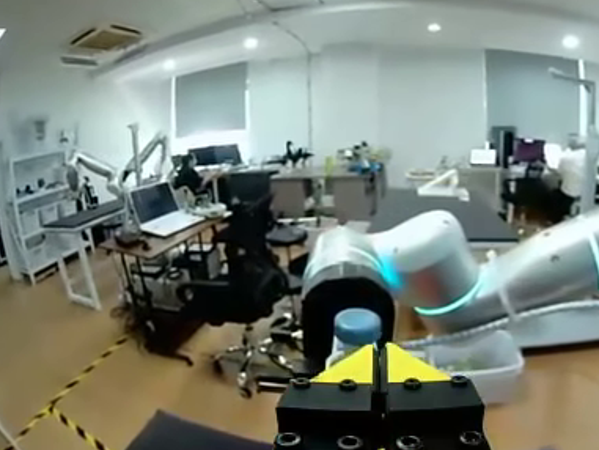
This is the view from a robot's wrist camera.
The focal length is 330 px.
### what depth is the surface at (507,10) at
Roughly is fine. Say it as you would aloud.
Two hundred thirty-one centimetres.

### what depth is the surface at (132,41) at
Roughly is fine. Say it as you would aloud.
Three hundred twenty-seven centimetres.

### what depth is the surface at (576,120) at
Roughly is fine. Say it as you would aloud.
Three hundred sixty-two centimetres.

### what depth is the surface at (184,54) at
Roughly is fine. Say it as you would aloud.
Four hundred five centimetres.

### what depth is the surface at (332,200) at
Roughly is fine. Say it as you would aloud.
Three hundred sixty-four centimetres.

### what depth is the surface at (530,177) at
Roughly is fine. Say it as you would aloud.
Three hundred forty-one centimetres.

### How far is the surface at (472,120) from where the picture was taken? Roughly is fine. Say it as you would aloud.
Four hundred fifteen centimetres.

